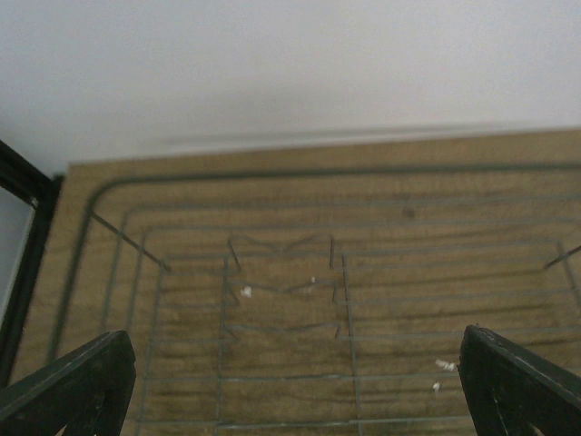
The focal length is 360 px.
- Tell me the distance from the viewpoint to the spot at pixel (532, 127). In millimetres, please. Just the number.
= 395
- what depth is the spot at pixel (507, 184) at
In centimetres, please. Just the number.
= 37
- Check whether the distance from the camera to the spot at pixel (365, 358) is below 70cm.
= Yes.
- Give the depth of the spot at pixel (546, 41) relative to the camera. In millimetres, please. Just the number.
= 296
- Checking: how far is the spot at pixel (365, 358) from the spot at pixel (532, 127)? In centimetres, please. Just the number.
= 32
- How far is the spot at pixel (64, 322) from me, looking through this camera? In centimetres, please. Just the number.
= 33
